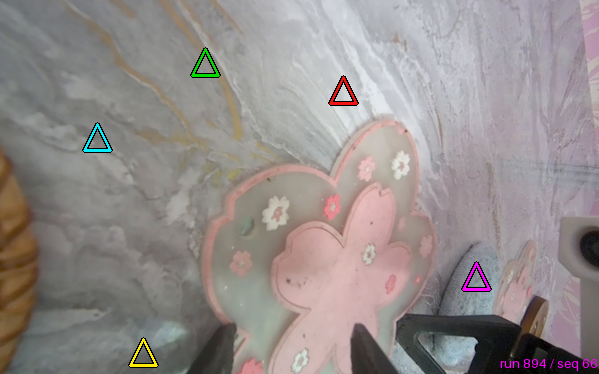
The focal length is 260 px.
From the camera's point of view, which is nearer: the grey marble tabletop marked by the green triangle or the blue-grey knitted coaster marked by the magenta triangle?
The grey marble tabletop
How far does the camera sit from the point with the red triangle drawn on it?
About 10.8 cm
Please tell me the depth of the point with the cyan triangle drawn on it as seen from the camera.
About 6.3 cm
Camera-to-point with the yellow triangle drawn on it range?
About 7.9 cm
